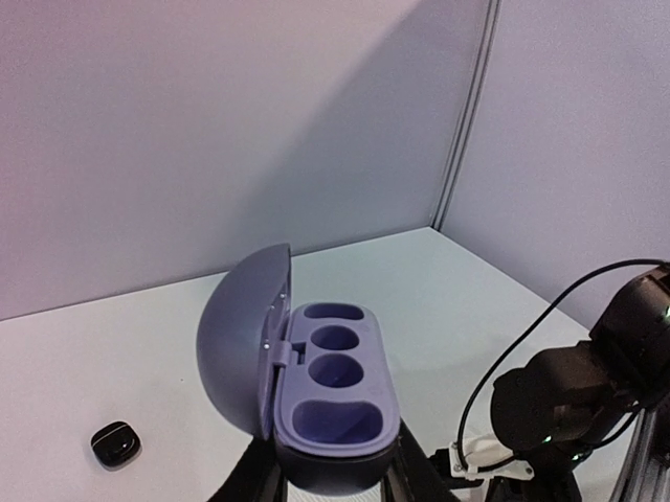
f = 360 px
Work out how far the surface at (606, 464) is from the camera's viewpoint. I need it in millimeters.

About 346 millimeters.

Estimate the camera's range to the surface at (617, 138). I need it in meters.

Roughly 0.576 meters.

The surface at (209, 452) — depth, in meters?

Roughly 0.327 meters from the viewpoint.

